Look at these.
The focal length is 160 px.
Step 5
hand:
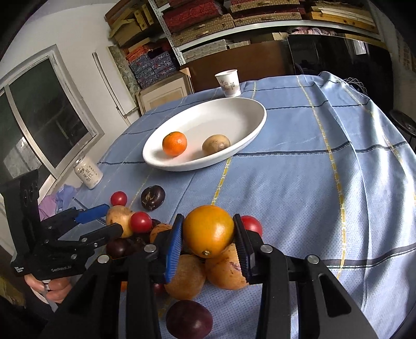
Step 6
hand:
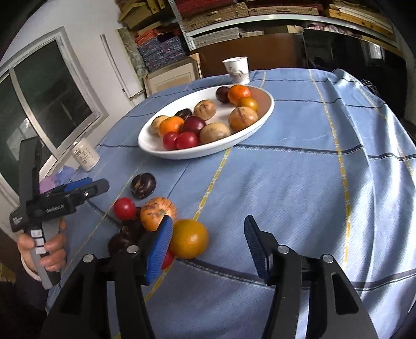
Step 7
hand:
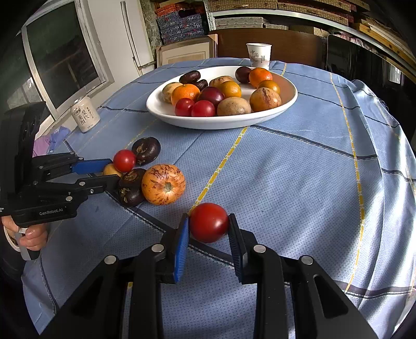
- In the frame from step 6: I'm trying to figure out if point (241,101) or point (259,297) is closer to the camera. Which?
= point (259,297)
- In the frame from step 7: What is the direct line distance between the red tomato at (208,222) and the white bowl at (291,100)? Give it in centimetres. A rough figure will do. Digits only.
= 18
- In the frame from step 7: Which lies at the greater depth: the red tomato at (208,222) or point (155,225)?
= point (155,225)
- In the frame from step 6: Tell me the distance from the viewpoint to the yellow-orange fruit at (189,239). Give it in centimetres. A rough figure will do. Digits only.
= 12
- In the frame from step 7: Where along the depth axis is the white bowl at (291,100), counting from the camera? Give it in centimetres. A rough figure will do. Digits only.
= 17
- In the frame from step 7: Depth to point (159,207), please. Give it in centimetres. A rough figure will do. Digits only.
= 15
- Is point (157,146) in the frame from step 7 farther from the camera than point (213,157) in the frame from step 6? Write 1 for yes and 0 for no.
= 0
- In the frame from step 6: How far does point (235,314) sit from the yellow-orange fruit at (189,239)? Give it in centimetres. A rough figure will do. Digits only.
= 8
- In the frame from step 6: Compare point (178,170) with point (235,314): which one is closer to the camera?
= point (235,314)
